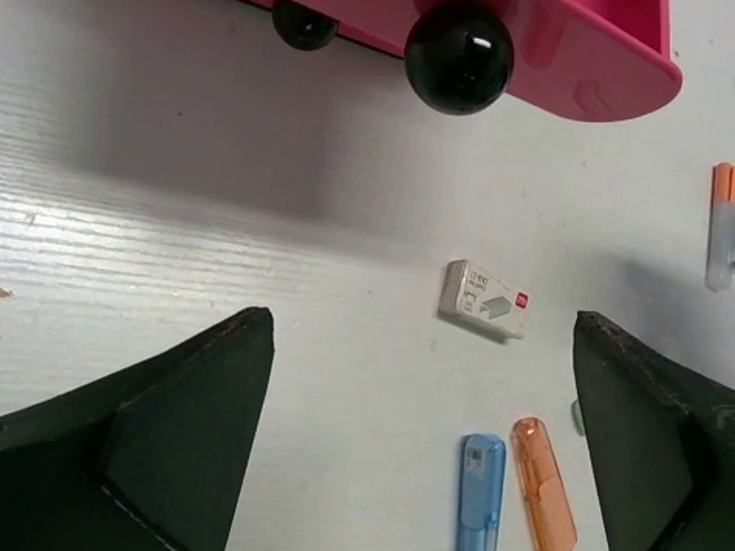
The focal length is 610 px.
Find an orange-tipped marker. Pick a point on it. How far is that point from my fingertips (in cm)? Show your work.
Where the fingertips would meet: at (420, 323), depth: about 14.9 cm
Orange-tipped marker: at (726, 178), depth: about 54.5 cm
Forward = object depth - fingertip depth = 54.5 - 14.9 = 39.6 cm
Right of the fingertips: about 26.2 cm
Down from the fingertips: about -8.6 cm
Distance = sqrt(forward^2 + right^2 + down^2) = sqrt(39.6^2 + 26.2^2 + (-8.6)^2) = 48.3 cm
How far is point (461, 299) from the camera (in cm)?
33.3
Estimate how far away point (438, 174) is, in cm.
35.6
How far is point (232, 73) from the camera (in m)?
0.286
